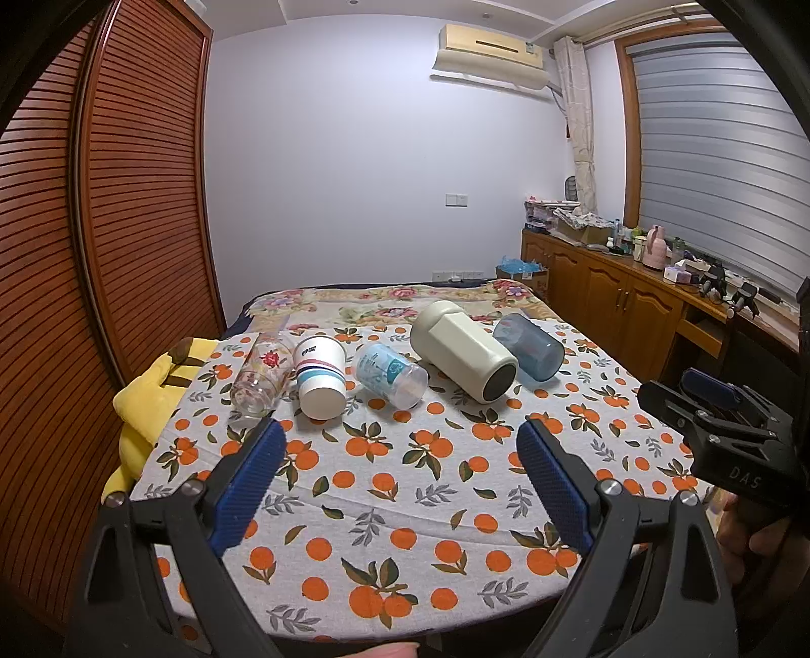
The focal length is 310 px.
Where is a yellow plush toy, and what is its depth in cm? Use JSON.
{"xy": [144, 399], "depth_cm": 41.4}
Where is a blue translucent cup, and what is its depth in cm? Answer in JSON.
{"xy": [529, 348], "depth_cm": 39.7}
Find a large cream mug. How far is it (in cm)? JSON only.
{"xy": [463, 351], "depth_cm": 35.7}
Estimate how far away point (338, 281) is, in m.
2.28
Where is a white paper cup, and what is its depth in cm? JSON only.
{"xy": [321, 377], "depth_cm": 32.0}
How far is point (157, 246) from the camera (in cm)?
72.9
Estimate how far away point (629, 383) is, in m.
0.39
